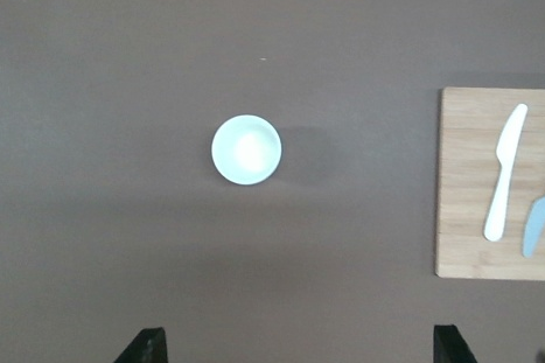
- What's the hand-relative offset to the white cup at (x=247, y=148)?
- Estimate: 3.2 inches left, 1.6 inches up and 14.7 inches forward.
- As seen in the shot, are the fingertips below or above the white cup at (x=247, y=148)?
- In the shot, the fingertips are below the white cup at (x=247, y=148).
